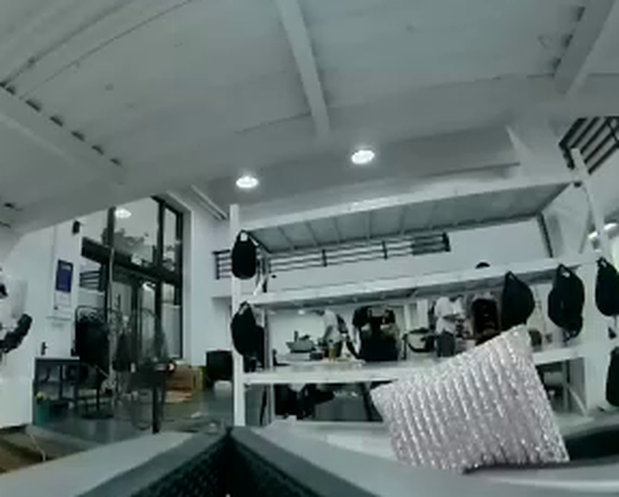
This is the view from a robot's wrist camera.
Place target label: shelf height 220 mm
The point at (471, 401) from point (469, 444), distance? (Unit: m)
0.02 m
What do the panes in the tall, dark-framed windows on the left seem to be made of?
Glass
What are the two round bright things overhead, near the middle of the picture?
Ceiling lights
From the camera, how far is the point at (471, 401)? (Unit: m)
0.14 m
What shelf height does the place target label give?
The label gives a shelf height of 220 mm.
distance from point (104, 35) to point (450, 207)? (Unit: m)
2.26 m
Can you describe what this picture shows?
A workshop-like indoor space with white shelving hung with black bags, a shiny, ridged silvery object in front, and tall windows on the left.
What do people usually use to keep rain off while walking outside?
An umbrella
